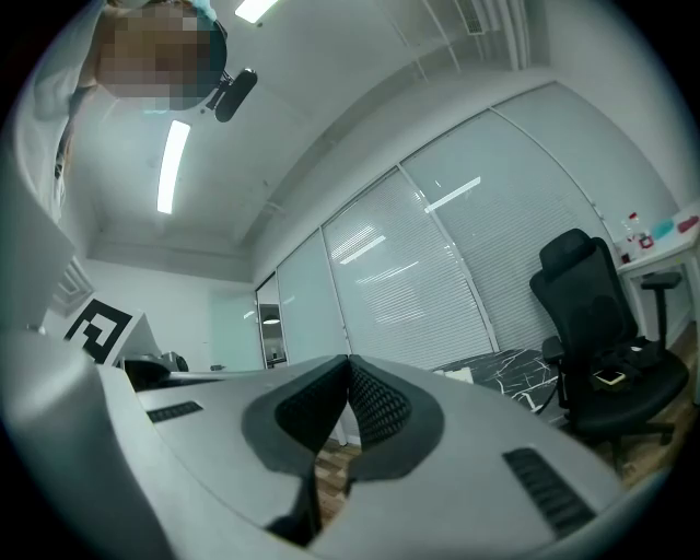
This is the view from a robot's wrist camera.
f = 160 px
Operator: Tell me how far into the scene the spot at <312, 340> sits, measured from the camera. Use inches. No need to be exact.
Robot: 69
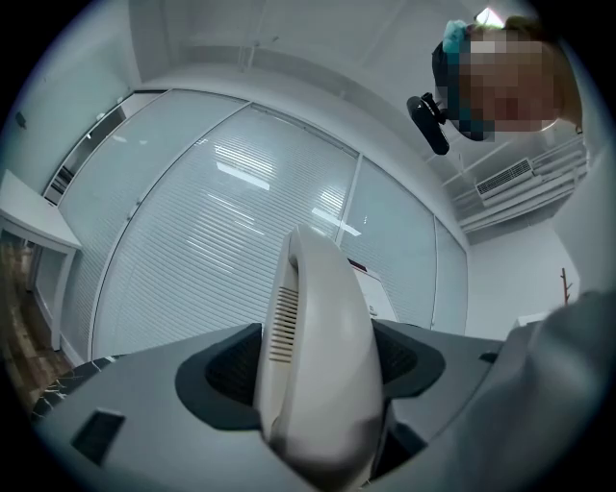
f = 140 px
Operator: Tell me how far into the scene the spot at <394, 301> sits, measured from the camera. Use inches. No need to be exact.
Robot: 34
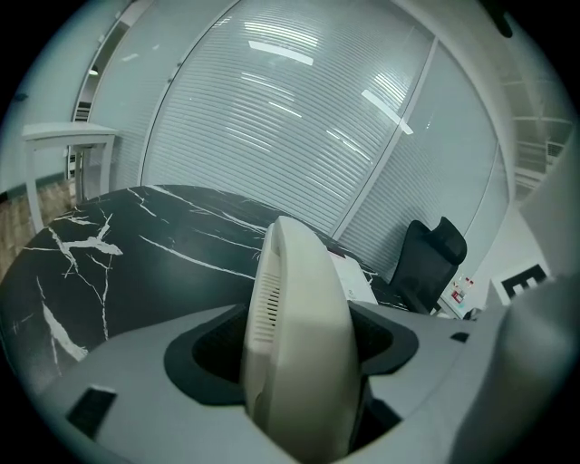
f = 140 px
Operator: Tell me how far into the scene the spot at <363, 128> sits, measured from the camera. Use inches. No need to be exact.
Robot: 18
